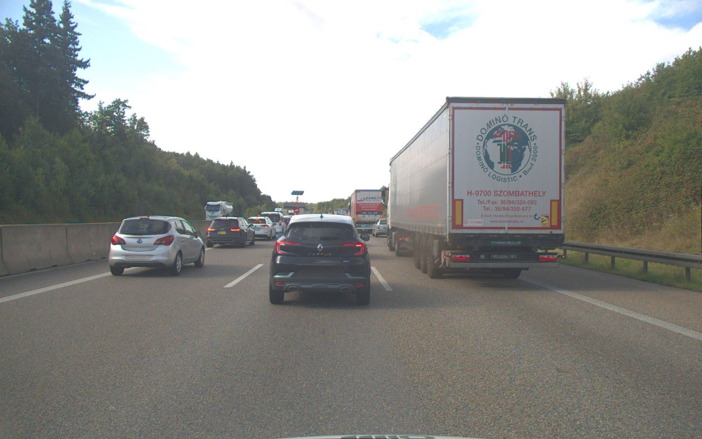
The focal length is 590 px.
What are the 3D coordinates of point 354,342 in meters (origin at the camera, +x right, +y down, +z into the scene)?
(-0.02, 1.50, 7.36)

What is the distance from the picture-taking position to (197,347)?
6.98 m

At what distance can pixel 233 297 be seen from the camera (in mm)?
11355

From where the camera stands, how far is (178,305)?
10.2 m

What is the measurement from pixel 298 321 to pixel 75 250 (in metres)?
12.5

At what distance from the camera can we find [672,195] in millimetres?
24648

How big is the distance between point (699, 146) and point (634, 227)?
4.71 metres

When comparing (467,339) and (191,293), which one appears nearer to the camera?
(467,339)

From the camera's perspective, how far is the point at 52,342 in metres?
7.10

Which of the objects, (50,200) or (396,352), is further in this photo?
(50,200)

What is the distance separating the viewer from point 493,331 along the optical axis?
8111 mm

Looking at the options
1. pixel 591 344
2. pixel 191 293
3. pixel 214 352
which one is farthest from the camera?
pixel 191 293

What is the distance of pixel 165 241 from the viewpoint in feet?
47.7

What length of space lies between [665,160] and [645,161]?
1739mm

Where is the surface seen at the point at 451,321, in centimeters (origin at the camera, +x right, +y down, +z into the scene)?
(144, 151, 894)

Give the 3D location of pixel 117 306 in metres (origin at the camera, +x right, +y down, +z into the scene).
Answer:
(-4.08, 1.47, 10.08)

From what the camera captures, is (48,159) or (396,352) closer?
(396,352)

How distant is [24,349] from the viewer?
22.2 ft

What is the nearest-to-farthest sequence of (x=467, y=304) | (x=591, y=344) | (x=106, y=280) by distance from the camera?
(x=591, y=344)
(x=467, y=304)
(x=106, y=280)

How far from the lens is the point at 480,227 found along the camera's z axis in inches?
494

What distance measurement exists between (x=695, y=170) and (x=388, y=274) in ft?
53.1

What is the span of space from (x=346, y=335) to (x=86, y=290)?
23.0 ft

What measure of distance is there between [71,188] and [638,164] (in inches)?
2439
